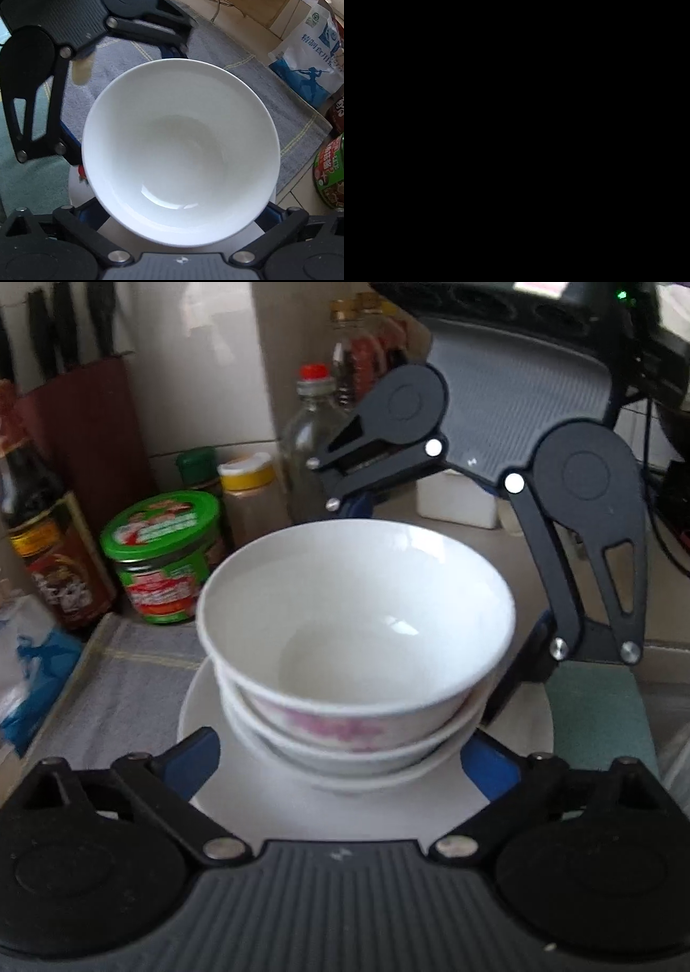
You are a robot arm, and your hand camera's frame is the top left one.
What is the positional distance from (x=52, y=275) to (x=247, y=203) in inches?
3.71

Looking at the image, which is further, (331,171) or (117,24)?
(331,171)

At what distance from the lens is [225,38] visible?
0.351 metres

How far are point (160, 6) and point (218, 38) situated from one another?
228mm

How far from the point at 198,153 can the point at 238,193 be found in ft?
0.131

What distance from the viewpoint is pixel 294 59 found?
280 mm

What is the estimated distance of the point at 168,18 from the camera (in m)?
0.153

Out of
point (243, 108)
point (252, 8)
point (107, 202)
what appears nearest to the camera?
point (107, 202)

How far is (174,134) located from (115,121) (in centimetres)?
4.1

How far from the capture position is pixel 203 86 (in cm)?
13.0

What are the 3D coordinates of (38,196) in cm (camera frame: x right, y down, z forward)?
(-15.2, 6.2, 19.9)

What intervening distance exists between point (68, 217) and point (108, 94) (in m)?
0.071

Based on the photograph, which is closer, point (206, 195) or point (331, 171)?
point (206, 195)

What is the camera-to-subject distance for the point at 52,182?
208mm

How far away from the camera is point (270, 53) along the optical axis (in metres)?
0.347

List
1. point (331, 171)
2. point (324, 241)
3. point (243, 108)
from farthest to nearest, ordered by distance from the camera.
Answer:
point (331, 171) → point (243, 108) → point (324, 241)

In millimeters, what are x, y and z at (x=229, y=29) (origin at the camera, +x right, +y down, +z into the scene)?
(113, -223, 372)

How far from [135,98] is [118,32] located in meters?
0.058

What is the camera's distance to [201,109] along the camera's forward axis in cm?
13.7

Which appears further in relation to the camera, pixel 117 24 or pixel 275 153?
pixel 117 24

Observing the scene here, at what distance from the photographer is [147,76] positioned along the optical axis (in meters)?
0.125

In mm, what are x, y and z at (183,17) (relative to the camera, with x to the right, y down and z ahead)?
(9, -106, 161)

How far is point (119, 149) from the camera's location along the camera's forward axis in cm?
12.5
